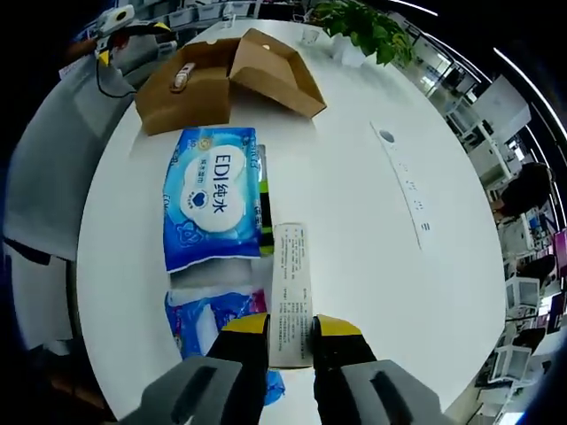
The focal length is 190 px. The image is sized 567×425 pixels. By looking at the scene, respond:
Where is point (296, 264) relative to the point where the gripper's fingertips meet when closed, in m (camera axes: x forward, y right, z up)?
(0.006, -0.008, 0.029)

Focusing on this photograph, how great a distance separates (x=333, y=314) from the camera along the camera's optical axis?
20.4cm

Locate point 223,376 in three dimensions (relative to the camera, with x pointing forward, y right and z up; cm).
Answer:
(4.7, -2.4, -5.2)

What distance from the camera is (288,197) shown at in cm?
24.1

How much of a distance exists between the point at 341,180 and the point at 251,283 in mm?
193

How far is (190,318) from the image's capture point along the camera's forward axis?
12.1 cm

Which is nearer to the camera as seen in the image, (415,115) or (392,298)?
(392,298)

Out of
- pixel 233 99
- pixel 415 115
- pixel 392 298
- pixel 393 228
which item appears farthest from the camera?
pixel 415 115

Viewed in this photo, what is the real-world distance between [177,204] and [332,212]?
193mm

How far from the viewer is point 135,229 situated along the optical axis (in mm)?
182

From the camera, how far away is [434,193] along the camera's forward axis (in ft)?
1.060

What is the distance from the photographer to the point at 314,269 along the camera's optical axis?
0.218 meters

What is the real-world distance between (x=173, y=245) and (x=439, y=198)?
0.487 meters

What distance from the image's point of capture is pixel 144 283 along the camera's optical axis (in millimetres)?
166

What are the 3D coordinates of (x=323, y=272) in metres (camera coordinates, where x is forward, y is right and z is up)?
(0.218, 0.038, -0.053)

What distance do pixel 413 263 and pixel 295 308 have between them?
0.240 m

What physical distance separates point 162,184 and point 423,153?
558mm

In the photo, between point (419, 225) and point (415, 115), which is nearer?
point (419, 225)

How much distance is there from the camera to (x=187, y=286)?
0.588 ft

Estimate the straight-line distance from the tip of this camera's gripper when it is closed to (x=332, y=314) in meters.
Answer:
0.098

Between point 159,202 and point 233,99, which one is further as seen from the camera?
point 233,99

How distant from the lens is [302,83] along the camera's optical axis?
0.307 meters

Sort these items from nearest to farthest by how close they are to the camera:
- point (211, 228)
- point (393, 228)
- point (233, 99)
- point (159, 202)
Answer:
point (211, 228) < point (159, 202) < point (393, 228) < point (233, 99)

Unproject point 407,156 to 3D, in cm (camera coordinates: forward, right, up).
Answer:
(33.8, 25.6, 16.0)

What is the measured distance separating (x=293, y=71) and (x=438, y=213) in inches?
18.22

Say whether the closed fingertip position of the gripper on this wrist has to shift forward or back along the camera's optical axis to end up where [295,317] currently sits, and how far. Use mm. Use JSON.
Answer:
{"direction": "back", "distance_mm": 23}

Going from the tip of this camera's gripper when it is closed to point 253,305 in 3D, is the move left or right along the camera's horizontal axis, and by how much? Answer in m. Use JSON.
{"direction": "left", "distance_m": 0.044}
